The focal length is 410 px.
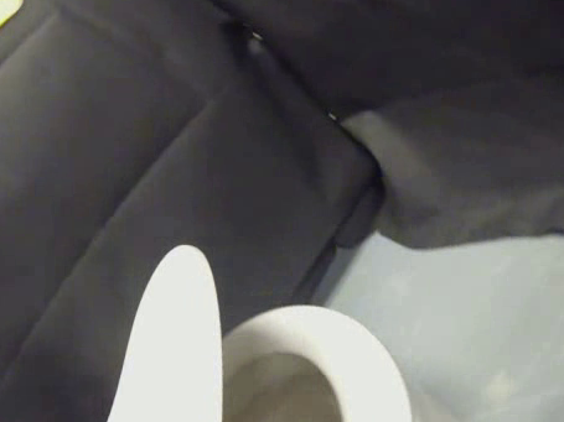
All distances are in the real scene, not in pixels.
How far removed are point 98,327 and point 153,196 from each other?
277mm

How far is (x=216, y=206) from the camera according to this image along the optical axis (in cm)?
68.9

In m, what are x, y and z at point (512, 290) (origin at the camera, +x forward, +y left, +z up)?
(0.520, -0.342, -0.116)

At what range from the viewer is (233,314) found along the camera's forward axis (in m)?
0.729

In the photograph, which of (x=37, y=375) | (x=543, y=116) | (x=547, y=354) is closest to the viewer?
(x=547, y=354)

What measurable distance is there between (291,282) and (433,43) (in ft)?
1.840

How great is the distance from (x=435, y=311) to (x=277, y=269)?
308 mm

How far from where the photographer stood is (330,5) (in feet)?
1.870

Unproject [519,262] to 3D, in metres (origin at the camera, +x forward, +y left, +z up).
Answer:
(0.543, -0.366, -0.073)

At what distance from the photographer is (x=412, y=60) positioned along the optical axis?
23.61 inches

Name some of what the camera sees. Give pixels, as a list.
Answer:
- bowl [352,401]

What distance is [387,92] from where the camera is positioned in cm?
69.0

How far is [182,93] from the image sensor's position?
63.9 cm

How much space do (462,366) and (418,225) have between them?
0.370m

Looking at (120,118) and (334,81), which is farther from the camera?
(334,81)

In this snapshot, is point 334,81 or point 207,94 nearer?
point 207,94

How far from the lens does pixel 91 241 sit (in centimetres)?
60.2

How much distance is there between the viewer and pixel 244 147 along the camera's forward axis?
70.1cm
